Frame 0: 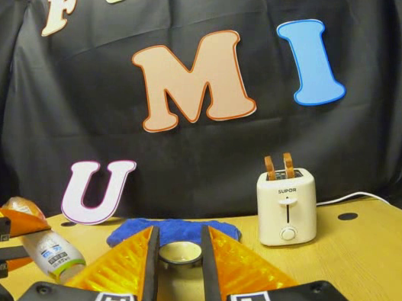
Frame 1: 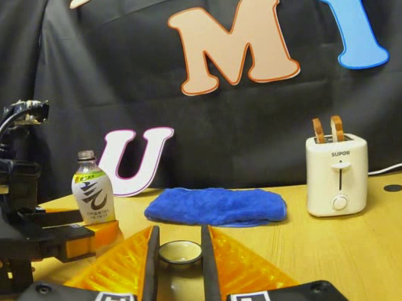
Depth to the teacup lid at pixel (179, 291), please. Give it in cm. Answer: Roughly 9.7 centimetres.
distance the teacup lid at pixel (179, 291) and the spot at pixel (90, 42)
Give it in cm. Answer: About 108.2 centimetres.
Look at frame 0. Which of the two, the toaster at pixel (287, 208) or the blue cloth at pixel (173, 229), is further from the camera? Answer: The blue cloth is further away.
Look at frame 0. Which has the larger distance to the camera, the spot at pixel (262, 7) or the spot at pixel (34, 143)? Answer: The farther one is the spot at pixel (34, 143).
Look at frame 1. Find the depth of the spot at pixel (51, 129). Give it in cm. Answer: Estimated at 98.6 centimetres.
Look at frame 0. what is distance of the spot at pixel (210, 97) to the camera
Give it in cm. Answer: Around 75.4 centimetres.
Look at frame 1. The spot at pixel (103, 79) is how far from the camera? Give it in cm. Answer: About 86.4 centimetres from the camera.
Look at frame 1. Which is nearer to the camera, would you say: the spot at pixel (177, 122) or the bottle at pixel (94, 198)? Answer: Pretty sure it's the bottle at pixel (94, 198).
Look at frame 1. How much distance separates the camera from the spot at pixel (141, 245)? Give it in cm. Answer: Somewhere near 12.0 centimetres.
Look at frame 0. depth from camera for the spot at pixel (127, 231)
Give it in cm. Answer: I'd estimate 60.9 centimetres.
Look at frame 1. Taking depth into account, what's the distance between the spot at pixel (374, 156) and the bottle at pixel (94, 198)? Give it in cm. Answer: They're about 71.7 centimetres apart.
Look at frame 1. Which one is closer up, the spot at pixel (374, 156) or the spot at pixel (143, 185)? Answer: The spot at pixel (374, 156) is closest.
